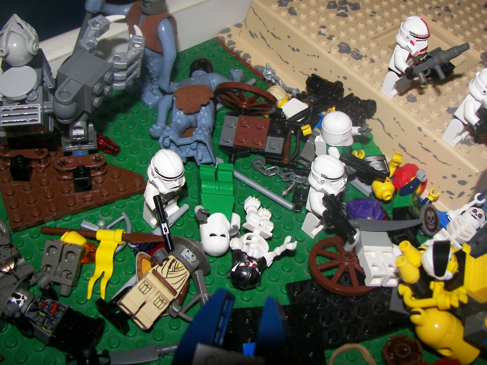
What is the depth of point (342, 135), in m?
0.276
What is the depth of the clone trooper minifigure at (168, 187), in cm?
24.6
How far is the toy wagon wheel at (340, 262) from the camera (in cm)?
24.5
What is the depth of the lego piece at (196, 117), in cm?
30.0
